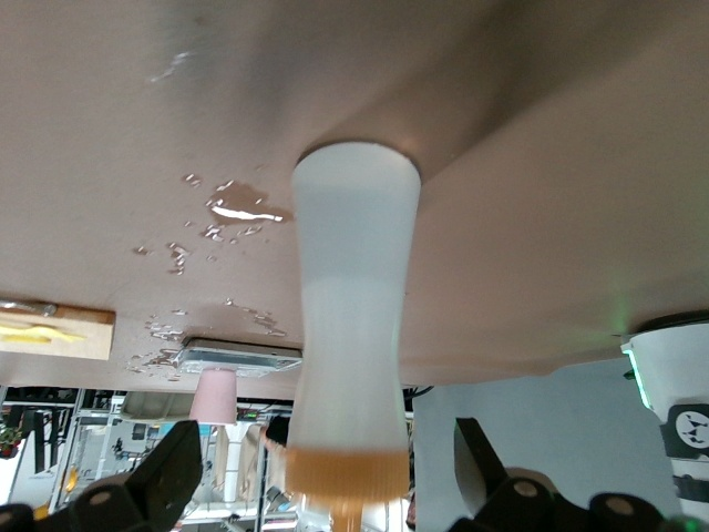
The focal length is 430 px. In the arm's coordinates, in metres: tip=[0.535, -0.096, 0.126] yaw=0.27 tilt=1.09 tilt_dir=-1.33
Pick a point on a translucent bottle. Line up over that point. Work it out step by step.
Translucent bottle: at (356, 188)
Spot straight below the gripper: (344, 173)
Error right in the picture ≈ 0.006 m
Error up in the picture ≈ -0.010 m
Picture right, in the arm's axes = (cos(yaw), sin(yaw)) = (cos(0.27), sin(0.27)) = (0.964, 0.267)
Picture up, in the arm's axes = (-sin(yaw), cos(yaw)) = (-0.267, 0.964)
Move = error right × picture right + error up × picture up = 0.006 × (0.964, 0.267) + (-0.010) × (-0.267, 0.964) = (0.008, -0.008) m
New position = tip + move = (0.535, -0.096) + (0.008, -0.008) = (0.543, -0.104) m
Distance to move = √(0.008² + (-0.008)²) = 0.011 m
Already lined up (within 0.02 m)? 0.011 < 0.02, so yes
